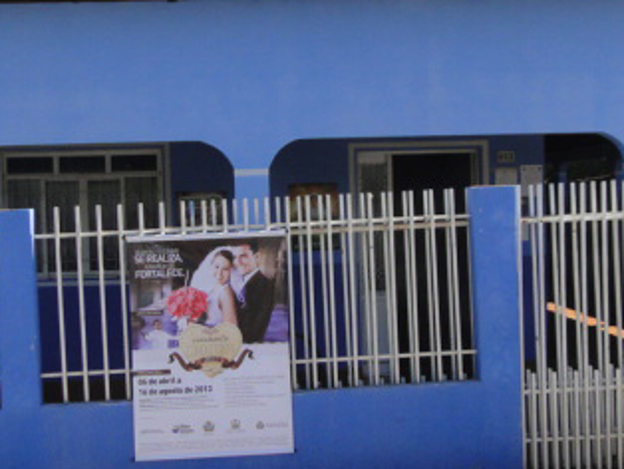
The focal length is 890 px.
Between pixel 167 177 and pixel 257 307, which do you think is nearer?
pixel 257 307

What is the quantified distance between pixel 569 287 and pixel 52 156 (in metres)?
5.37

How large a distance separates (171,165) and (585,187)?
14.1ft

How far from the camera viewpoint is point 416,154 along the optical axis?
9.05 m

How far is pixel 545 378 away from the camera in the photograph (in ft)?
19.5

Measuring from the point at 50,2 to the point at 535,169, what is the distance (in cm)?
501

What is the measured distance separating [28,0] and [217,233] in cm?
266

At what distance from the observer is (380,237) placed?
8398mm

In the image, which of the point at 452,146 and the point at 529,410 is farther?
the point at 452,146

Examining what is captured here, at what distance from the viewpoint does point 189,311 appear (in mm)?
5616

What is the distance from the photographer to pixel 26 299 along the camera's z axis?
5459mm

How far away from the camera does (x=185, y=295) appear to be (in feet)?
18.4

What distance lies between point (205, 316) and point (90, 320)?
3.08 metres

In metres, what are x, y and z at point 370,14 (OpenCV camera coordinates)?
(0.46, -1.74, 7.07)

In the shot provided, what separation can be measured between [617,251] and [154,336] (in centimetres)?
306

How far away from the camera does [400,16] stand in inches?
279

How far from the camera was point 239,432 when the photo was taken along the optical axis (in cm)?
565

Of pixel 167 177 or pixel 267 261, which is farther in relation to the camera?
pixel 167 177

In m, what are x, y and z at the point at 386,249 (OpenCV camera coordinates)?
(0.48, 0.09, 5.75)

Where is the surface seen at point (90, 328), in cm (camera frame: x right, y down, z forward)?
(-208, 88, 836)

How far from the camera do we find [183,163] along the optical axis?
8960 millimetres
